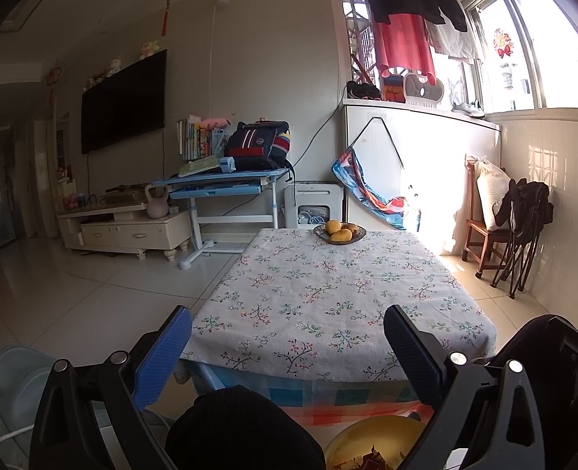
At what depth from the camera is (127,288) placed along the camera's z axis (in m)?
1.224

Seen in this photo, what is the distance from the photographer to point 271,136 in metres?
1.223

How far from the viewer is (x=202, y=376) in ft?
1.009

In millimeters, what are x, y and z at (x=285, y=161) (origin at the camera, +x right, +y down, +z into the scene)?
(-17, -420, 1335)

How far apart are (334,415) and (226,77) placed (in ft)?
6.297

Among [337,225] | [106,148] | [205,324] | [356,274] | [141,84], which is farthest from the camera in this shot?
[106,148]

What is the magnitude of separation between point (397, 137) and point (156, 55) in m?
1.983

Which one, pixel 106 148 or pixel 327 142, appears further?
pixel 106 148

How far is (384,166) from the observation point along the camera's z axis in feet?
4.327

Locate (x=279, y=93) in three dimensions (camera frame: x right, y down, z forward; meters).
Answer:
(-0.062, -0.989, 1.465)

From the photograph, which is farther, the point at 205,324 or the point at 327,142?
the point at 327,142

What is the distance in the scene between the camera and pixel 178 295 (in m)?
1.174

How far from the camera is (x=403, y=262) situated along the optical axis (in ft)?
1.708

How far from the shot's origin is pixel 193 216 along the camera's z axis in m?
1.605

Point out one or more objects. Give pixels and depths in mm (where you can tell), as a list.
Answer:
- blue desk (224, 182)
- yellow basin (381, 426): 324 mm
- TV cabinet (125, 228): 1521 mm
- wooden chair (482, 230): 1126 mm
- floral tablecloth (326, 298): 411 mm

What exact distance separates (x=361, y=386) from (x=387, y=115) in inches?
55.34

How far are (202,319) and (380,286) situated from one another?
0.330 m

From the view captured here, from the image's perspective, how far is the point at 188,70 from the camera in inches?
55.90
